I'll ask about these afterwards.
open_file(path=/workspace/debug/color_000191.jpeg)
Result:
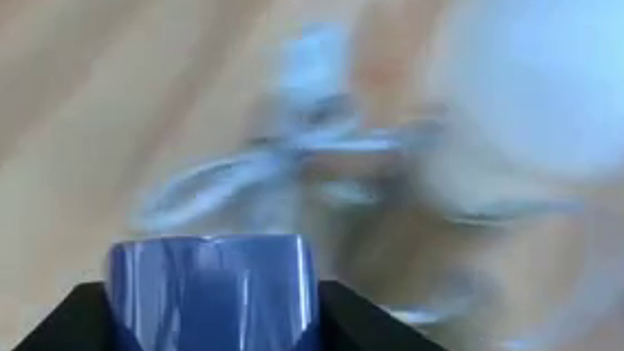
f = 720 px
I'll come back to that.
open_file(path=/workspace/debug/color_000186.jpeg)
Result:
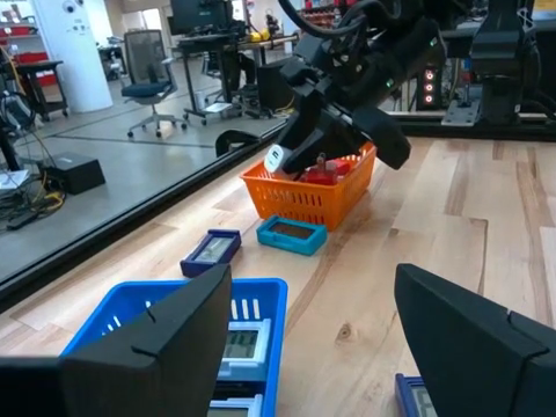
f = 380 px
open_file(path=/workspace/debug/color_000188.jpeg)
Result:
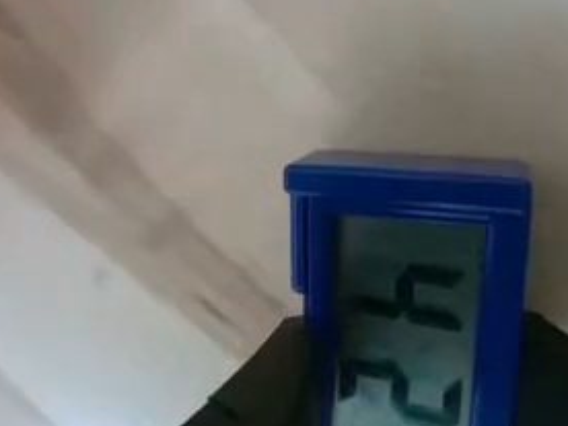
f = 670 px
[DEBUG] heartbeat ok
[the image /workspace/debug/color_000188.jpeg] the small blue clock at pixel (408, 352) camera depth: 9.6 cm
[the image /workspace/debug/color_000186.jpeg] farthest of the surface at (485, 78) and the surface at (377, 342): The surface at (485, 78)
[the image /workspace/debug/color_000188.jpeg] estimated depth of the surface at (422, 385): 9.6 cm
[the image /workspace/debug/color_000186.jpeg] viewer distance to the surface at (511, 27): 51.7 cm
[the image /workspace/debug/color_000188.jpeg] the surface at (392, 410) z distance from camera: 9.9 cm
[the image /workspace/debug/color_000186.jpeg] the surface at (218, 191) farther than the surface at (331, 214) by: 14.3 cm
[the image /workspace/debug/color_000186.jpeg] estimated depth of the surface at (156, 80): 430.3 cm
